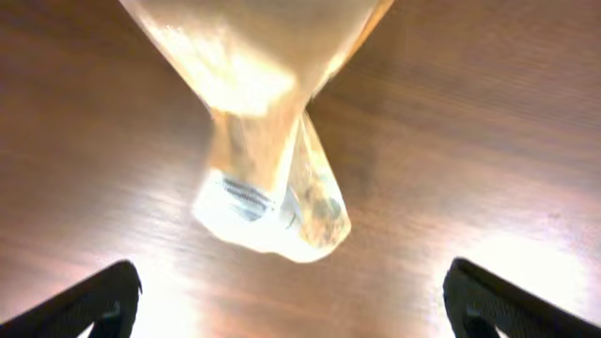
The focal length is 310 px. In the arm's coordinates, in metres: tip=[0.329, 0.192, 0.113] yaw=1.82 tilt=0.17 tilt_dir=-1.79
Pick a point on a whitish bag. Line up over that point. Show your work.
Whitish bag: at (255, 52)
Where the gripper would land: (327, 160)
Gap right in the image ≈ -0.030 m
Gap up in the image ≈ 0.064 m
Image right, in the arm's axes = (cos(yaw), sin(yaw)) = (cos(1.82), sin(1.82)) = (-0.247, 0.969)
Image up, in the arm's axes = (-sin(yaw), cos(yaw)) = (-0.969, -0.247)
Move = gap right * image right + gap up * image up = -0.030 * (-0.247, 0.969) + 0.064 * (-0.969, -0.247) = (-0.055, -0.045) m
New position = tip + move = (0.329, 0.192) + (-0.055, -0.045) = (0.274, 0.147) m
Distance to move = sqrt((-0.055)^2 + (-0.045)^2) = 0.071 m
Lined up to begin with (within 0.02 m)? 0.071 >= 0.02, so no
